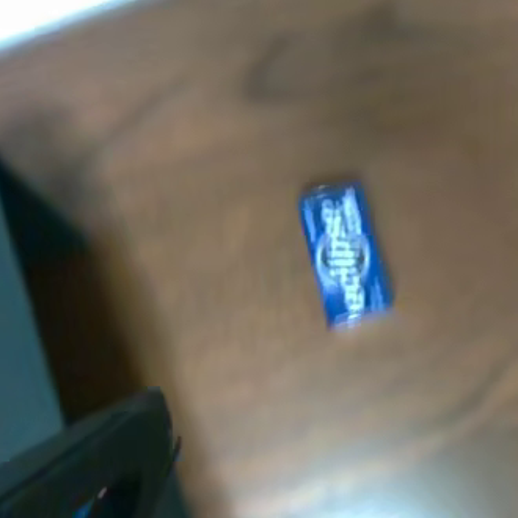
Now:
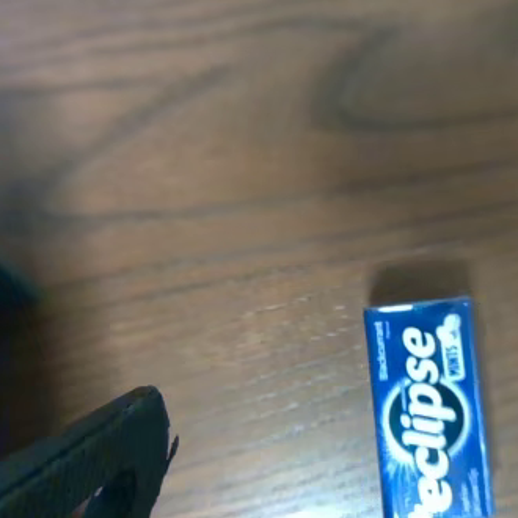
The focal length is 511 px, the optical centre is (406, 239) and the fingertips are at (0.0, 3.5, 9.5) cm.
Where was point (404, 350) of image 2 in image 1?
[323, 221]
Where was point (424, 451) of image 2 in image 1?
[344, 277]
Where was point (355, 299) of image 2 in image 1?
[292, 207]
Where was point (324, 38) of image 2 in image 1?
[247, 48]
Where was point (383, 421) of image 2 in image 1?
[317, 265]
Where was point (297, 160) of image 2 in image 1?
[242, 124]
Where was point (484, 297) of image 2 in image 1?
[371, 188]
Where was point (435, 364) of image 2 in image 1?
[343, 227]
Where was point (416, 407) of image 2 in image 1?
[335, 253]
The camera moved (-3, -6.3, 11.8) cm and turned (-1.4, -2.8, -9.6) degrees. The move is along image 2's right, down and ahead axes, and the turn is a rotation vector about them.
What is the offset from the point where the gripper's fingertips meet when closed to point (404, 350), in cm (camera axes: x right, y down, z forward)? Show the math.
Same point in image 1: (323, 221)
Lens distortion: small
With the camera's turn undone = (323, 221) rotated by (1.4, 2.8, 9.6) degrees = (353, 197)
Disparity in y = 197 − 350 = -153 px
Pixels from centre = 197 − 239 = -42 px
Depth = (focal length × move down − pixels from centre × move ahead) ÷ disparity = (511 × (-6.3) − (-42) × 11.8) ÷ (-153) = (-3219.3 − (-495.6)) ÷ (-153) = -2723.7 ÷ (-153) = 17.8 cm
Right of the camera = (x − centre x) × depth ÷ focal length = (404 − 406) × 17.8 ÷ 511 = -0.1 cm
Down from the camera = (y − centre y) × depth ÷ focal length = (350 − 239) × 17.8 ÷ 511 = 3.9 cm
From the fingertips = (right, down, depth) − fingertips = (-0.1, 3.9, 17.8) − (0.0, 3.5, 9.5) = (-0.1, 0.4, 8.3) cm
Would closing now pinch that exact spot? no
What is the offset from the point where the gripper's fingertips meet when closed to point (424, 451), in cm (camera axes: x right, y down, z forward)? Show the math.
Same point in image 1: (344, 277)
Lens distortion: small
With the camera's turn undone = (344, 277) rotated by (1.4, 2.8, 9.6) degrees = (365, 256)
Disparity in y = 256 − 451 = -195 px
Pixels from centre = 256 − 239 = 17 px
Depth = (focal length × move down − pixels from centre × move ahead) ÷ disparity = (511 × (-6.3) − 17 × 11.8) ÷ (-195) = (-3219.3 − 200.6) ÷ (-195) = -3419.9 ÷ (-195) = 17.5 cm
Right of the camera = (x − centre x) × depth ÷ focal length = (424 − 406) × 17.5 ÷ 511 = 0.6 cm
Down from the camera = (y − centre y) × depth ÷ focal length = (451 − 239) × 17.5 ÷ 511 = 7.3 cm
From the fingertips = (right, down, depth) − fingertips = (0.6, 7.3, 17.5) − (0.0, 3.5, 9.5) = (0.6, 3.8, 8.0) cm
Would closing now pinch that exact spot? no
